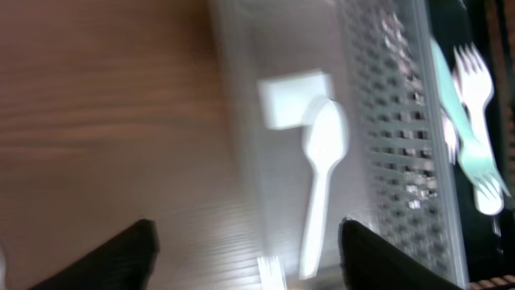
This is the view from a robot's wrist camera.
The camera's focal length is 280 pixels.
Would you need to add to the white fork @ column 474, row 75's x-coordinate to reach the centre's x?
=> No
Reading the objects left to right like words in a sentence, does the white plastic utensil @ column 326, row 132 come after or before the white fork @ column 474, row 75?
=> Before
